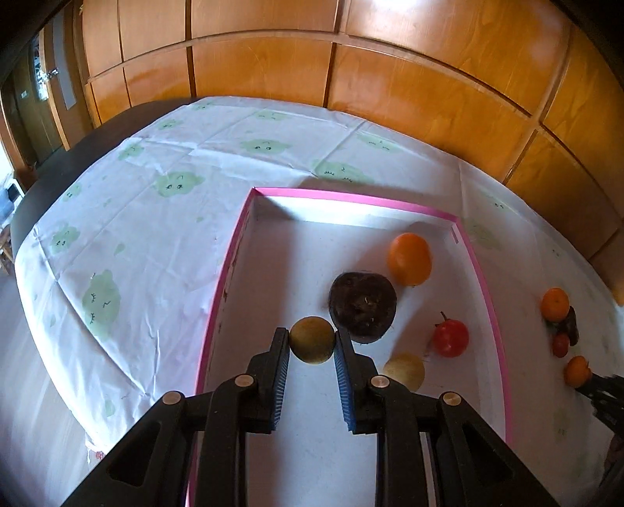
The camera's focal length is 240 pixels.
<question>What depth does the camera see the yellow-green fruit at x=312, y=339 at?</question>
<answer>approximately 11 cm</answer>
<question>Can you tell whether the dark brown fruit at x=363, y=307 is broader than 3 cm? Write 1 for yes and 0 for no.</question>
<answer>1</answer>
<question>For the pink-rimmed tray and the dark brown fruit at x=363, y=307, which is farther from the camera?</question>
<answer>the pink-rimmed tray</answer>
